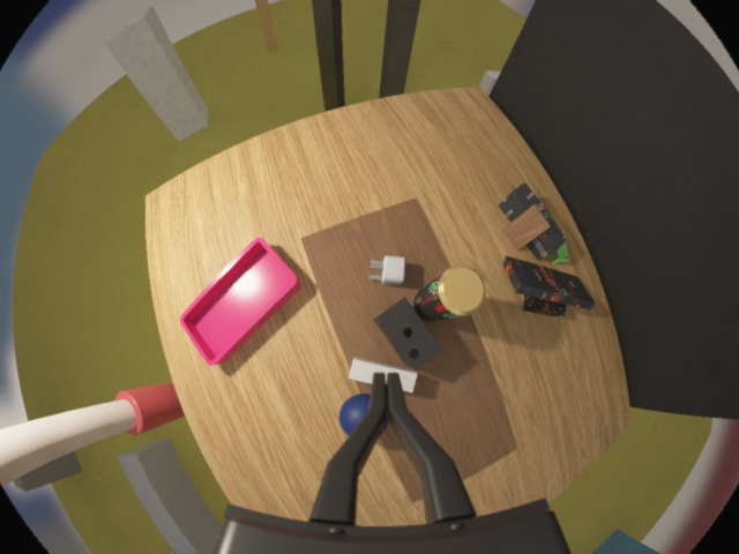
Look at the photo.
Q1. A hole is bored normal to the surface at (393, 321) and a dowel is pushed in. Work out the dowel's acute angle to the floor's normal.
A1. about 0 deg

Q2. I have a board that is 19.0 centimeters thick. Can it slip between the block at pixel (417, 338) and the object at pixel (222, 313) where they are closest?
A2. no

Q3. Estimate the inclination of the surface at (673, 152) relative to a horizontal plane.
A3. about 90 deg

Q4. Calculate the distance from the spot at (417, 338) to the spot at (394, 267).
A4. about 10.4 centimeters

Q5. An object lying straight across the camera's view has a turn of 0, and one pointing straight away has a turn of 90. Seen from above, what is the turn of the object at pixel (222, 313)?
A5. about 45 deg

